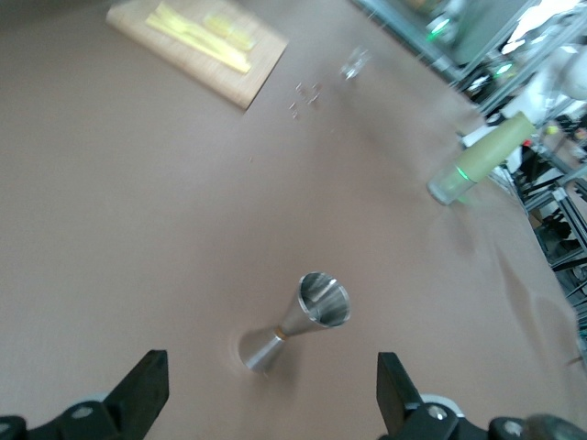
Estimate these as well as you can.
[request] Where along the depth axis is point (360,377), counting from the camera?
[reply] 16 inches
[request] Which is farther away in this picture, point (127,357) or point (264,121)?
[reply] Point (264,121)
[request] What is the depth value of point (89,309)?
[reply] 11 inches
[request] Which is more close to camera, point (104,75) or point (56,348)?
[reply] Point (56,348)
